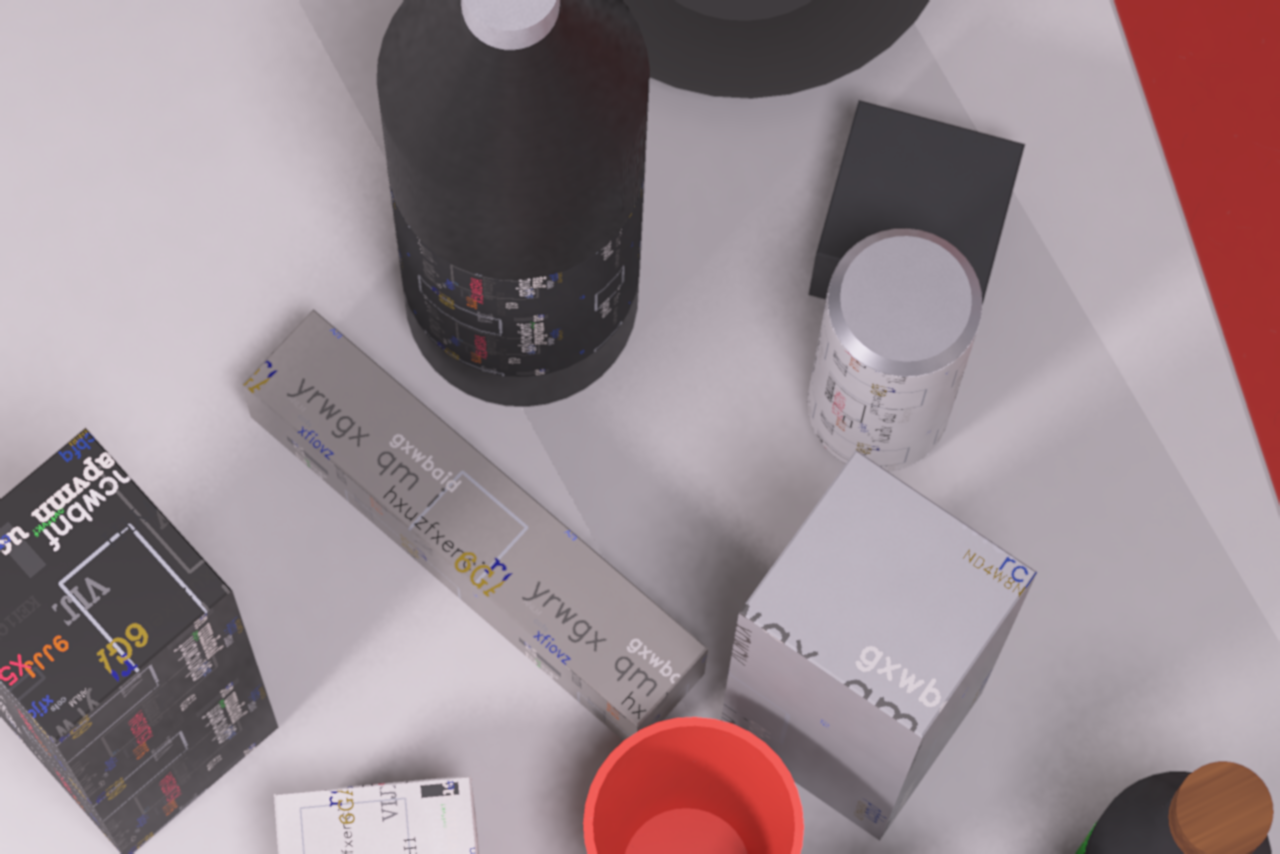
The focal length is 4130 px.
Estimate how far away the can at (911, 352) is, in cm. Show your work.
True size: about 5.2 cm
Endpoints: (820, 334), (966, 363)
Size in the image = sqrt((966 - 820)^2 + (363 - 334)^2) = 149 px
Depth = focal length * true size / size in the image = 4130 * 5.2 / 149 = 144.1 cm
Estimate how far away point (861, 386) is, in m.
1.433
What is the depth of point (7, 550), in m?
1.298
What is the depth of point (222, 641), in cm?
133.9
